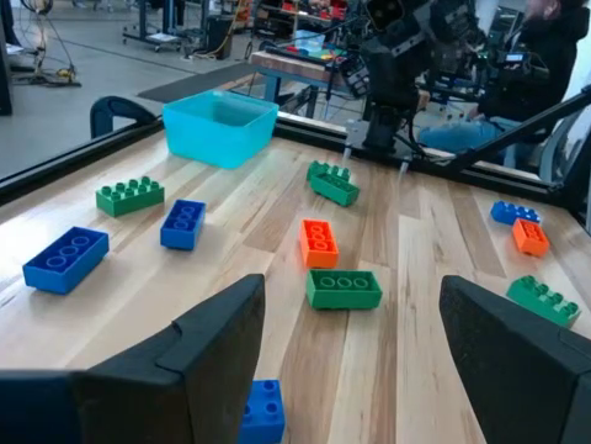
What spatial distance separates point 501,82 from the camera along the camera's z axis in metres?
1.58

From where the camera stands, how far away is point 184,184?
532 mm

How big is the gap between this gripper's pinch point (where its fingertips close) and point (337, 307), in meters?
0.26

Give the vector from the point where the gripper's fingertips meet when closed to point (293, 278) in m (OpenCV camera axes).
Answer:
(-0.019, 0.035, 0.287)

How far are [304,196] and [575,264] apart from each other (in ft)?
1.26

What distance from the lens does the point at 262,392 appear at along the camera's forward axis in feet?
0.83

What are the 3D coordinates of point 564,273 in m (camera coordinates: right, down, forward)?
(0.349, 0.066, 0.489)

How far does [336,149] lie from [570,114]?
404 millimetres

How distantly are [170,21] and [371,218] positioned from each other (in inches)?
239.68

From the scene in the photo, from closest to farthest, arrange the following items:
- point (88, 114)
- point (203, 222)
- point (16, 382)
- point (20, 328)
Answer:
1. point (16, 382)
2. point (20, 328)
3. point (203, 222)
4. point (88, 114)

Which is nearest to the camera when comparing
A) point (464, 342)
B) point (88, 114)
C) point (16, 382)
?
point (16, 382)

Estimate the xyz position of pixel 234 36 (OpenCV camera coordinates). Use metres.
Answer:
(-0.781, -2.409, 5.253)

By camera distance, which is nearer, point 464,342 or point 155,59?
point 464,342

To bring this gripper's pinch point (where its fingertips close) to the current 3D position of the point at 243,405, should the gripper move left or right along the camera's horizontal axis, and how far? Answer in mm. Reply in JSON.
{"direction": "left", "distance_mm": 29}

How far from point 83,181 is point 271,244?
24.4cm

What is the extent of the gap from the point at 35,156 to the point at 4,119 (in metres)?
0.67

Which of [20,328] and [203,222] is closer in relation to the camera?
[20,328]

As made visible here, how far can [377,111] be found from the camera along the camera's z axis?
0.72 metres

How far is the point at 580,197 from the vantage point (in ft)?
2.21

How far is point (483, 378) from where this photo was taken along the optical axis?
82 millimetres

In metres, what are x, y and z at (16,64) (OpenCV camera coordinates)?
(-2.512, -1.420, 3.777)

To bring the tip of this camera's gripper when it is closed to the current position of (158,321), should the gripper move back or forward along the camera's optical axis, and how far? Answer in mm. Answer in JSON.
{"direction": "forward", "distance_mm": 211}

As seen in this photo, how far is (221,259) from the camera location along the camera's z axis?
403mm

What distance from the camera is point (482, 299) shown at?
0.281ft

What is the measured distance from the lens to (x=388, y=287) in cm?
40.5

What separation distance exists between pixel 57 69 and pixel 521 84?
13.206 ft

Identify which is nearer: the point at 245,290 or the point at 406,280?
the point at 245,290
